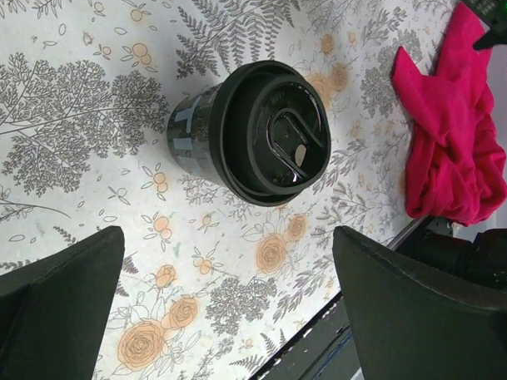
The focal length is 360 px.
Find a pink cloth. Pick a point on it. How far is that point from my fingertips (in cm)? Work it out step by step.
Where the fingertips would meet: pixel (229, 229), depth ≈ 14.9 cm
Pink cloth: pixel (457, 186), depth ≈ 51.0 cm
Forward = object depth - fingertip depth = 51.0 - 14.9 = 36.1 cm
Right of the fingertips ≈ 32.2 cm
Down from the fingertips ≈ -1.5 cm
Total distance = √(forward² + right² + down²) = √(36.1² + 32.2² + (-1.5)²) = 48.4 cm
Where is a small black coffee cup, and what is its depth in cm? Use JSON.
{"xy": [249, 135], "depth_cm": 19.2}
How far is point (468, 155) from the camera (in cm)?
49.6
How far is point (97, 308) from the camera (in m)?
0.119
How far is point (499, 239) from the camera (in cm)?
44.4
